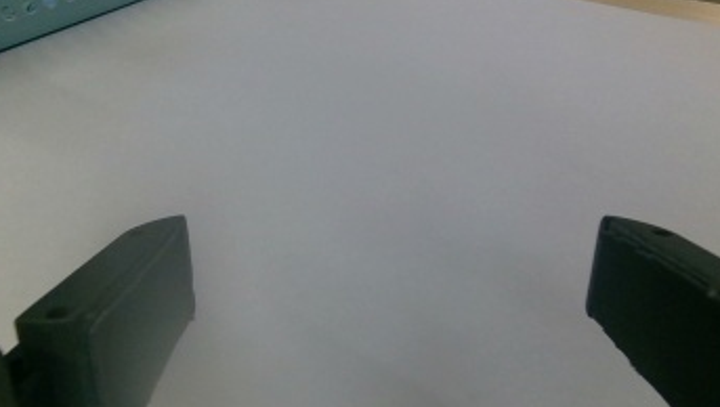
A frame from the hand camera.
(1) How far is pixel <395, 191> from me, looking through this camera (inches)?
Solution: approx. 7.9in
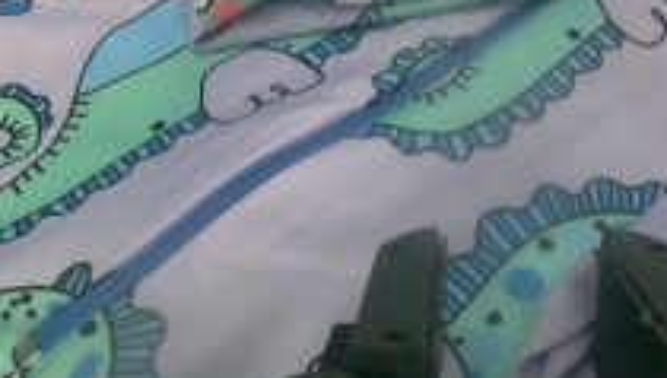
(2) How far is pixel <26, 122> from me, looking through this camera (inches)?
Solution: approx. 5.8in
